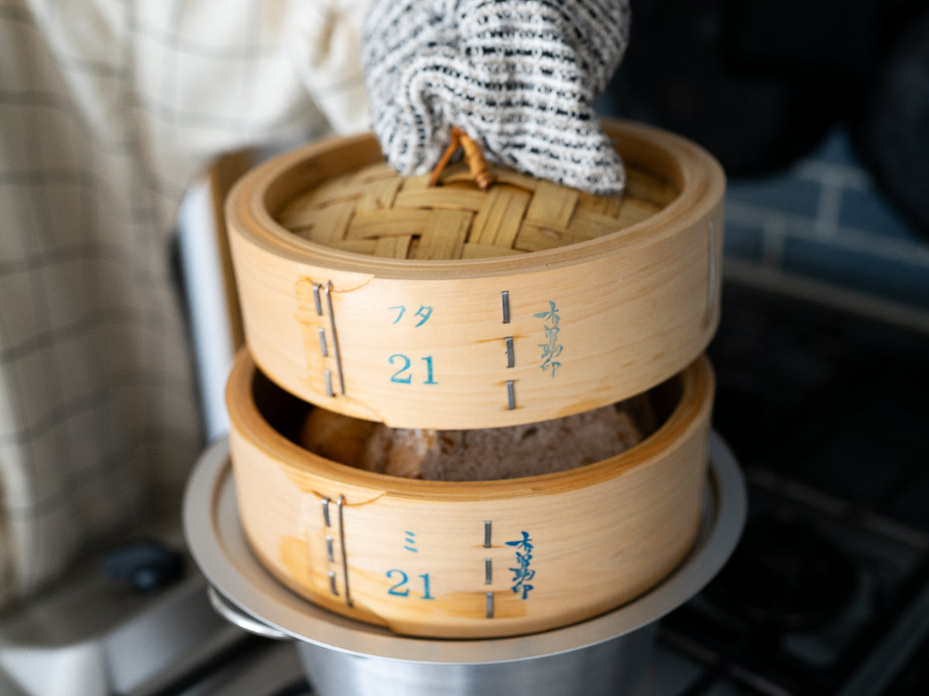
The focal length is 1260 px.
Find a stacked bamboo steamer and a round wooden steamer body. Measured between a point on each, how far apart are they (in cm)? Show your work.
Stacked bamboo steamer: pixel (472, 363), depth ≈ 53.1 cm
Round wooden steamer body: pixel (461, 303), depth ≈ 51.9 cm
Offset across the image ≈ 2.5 cm
Depth offset = 53.1 − 51.9 = 1.2 cm
Total distance = √(offset across the image² + depth offset²) = √(2.5² + 1.2²) = 2.8 cm
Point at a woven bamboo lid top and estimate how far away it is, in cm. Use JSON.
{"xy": [464, 212], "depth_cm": 57.7}
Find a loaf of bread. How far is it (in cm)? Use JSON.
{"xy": [475, 445], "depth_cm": 59.9}
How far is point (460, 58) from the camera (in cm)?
55.6
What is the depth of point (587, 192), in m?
0.59
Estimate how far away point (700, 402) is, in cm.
60.6
